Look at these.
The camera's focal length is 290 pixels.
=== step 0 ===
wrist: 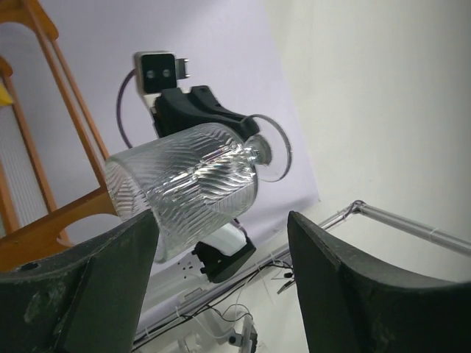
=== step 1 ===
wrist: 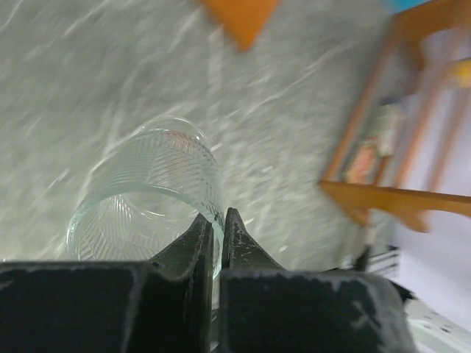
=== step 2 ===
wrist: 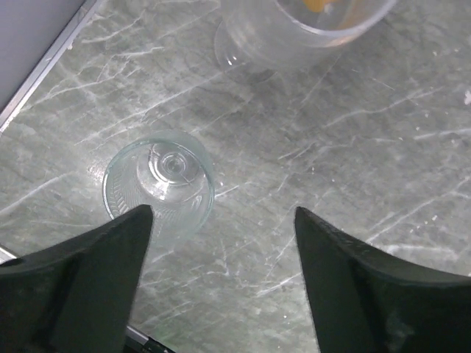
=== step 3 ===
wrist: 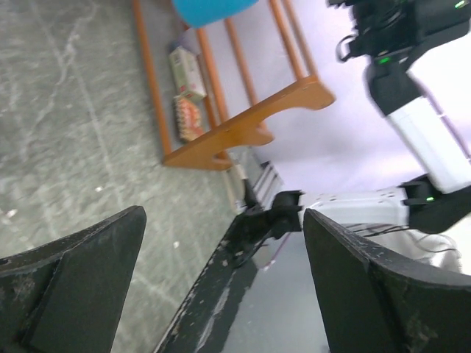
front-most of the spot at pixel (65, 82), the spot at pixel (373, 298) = The spot at pixel (373, 298)
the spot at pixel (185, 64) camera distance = 63.8 centimeters
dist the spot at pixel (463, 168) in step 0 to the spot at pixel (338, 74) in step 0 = 87.9 centimeters
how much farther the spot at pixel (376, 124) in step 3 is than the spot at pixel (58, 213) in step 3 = 38.6 centimeters
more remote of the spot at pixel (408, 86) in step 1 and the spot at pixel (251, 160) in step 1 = The spot at pixel (408, 86) in step 1
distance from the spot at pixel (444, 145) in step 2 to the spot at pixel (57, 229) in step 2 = 41.9 centimeters
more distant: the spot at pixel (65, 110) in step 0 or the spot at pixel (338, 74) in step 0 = The spot at pixel (338, 74) in step 0
